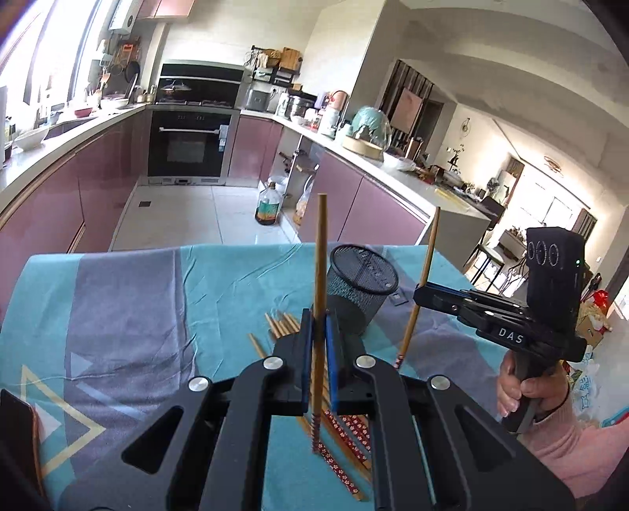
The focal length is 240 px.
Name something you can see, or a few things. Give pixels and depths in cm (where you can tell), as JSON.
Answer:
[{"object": "black mesh cup", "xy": [362, 287]}, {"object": "oil bottle", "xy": [267, 204], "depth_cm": 176.2}, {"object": "wooden chopstick", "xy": [320, 256]}]

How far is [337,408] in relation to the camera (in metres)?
0.066

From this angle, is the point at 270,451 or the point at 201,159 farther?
the point at 201,159

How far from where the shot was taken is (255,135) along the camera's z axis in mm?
2017

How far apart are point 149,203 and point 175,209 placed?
0.849ft

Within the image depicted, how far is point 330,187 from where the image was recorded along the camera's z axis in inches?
50.60

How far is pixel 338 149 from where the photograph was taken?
116.1cm

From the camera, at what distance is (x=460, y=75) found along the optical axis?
220.3cm

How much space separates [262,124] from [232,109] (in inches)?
12.73

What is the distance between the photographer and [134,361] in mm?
172

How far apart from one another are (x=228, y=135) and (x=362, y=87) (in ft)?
4.036

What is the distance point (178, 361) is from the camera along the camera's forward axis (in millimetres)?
196

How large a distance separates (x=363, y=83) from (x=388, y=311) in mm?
1770

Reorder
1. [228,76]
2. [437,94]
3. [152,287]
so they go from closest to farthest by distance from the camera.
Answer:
[152,287], [228,76], [437,94]

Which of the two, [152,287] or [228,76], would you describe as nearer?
[152,287]

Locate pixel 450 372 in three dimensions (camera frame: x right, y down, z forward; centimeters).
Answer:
(19.6, 17.3, 28.4)

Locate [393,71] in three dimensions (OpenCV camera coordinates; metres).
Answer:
(1.077, -2.535, 2.539)

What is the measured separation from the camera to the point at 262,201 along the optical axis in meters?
1.756
